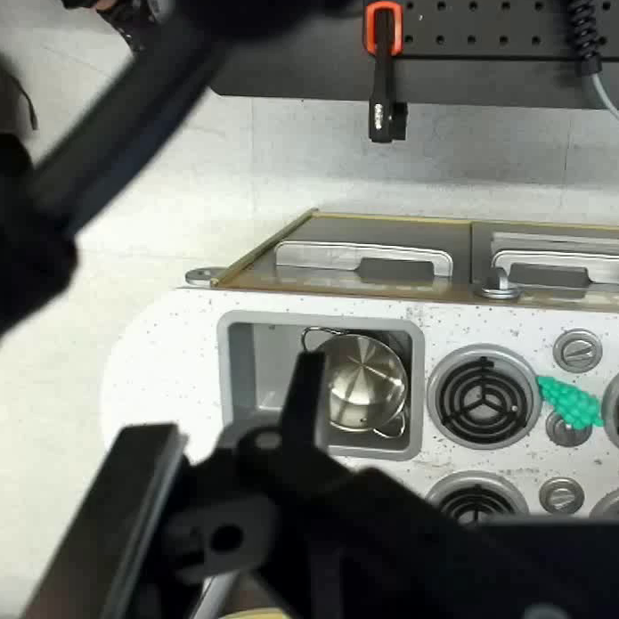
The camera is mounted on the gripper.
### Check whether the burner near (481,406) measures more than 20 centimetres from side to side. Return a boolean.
false

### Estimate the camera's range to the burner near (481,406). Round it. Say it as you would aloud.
seventy-eight centimetres

